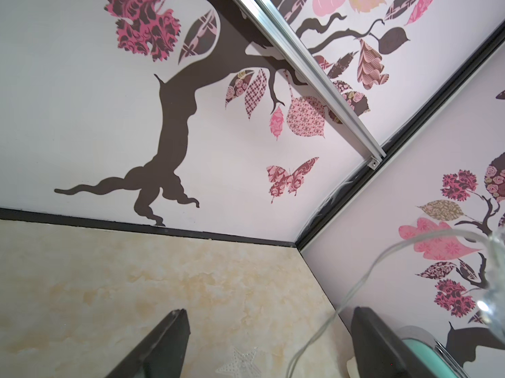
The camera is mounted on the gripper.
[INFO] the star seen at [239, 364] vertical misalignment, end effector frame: Down 328 mm.
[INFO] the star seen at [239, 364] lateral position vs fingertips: Left 48 mm.
